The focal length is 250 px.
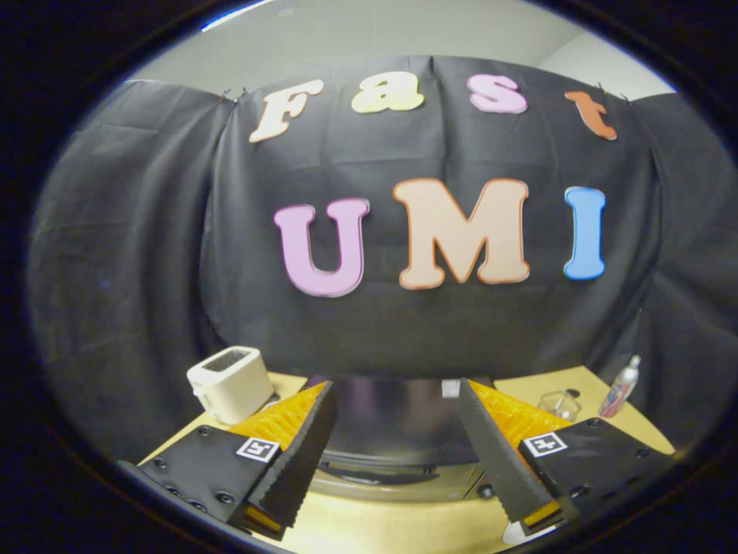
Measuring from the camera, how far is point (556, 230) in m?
0.537

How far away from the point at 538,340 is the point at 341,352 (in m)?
0.602

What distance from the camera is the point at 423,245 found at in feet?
2.058

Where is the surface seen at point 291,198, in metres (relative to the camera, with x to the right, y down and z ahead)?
(-0.235, -0.269, 0.697)

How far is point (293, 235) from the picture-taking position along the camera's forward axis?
0.713 meters

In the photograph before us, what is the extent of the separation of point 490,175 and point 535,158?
165 mm

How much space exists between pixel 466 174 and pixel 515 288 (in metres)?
0.376

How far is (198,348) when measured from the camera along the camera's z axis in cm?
79.9

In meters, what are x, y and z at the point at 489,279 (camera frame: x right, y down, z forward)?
(0.312, 0.006, 0.604)

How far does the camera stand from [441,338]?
0.663 metres

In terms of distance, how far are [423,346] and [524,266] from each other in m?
0.381

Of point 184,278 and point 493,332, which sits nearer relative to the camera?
point 493,332

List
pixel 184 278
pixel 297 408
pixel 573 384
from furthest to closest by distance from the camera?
pixel 184 278 > pixel 573 384 > pixel 297 408

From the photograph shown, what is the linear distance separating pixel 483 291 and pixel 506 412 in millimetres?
581

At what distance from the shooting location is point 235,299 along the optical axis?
0.809 m

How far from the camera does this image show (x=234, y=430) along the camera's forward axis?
7.6 cm

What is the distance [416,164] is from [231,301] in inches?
30.76

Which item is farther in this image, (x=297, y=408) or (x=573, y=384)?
(x=573, y=384)

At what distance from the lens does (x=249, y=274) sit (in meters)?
0.772

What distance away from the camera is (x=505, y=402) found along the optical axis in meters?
0.096

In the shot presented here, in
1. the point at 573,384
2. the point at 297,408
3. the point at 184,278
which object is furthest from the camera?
the point at 184,278

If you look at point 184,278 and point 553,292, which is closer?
point 553,292

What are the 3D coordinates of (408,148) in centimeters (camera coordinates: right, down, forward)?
(9.6, -40.4, 59.7)
